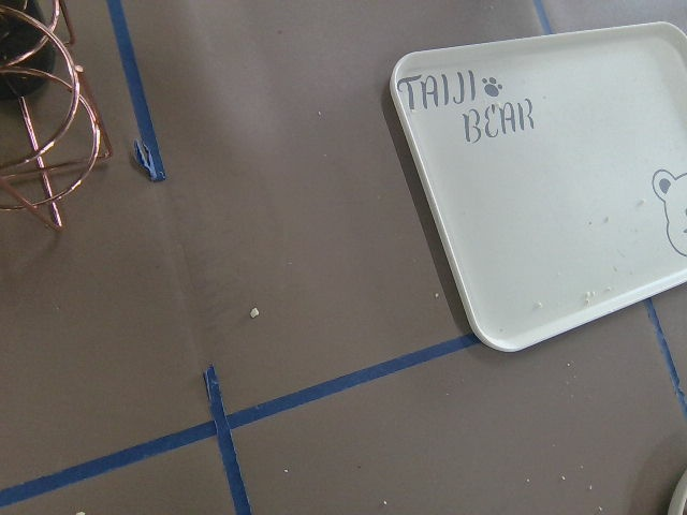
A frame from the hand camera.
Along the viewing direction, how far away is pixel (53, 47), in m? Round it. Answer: It's roughly 0.34 m from the lens.
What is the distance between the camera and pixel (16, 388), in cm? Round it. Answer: That's 31 cm.
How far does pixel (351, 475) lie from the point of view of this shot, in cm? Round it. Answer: Roughly 36 cm from the viewpoint.
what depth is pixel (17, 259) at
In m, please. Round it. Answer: Around 0.32 m.
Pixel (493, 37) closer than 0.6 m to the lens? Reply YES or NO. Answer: YES.
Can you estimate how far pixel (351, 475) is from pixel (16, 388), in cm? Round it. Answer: Close to 23 cm.
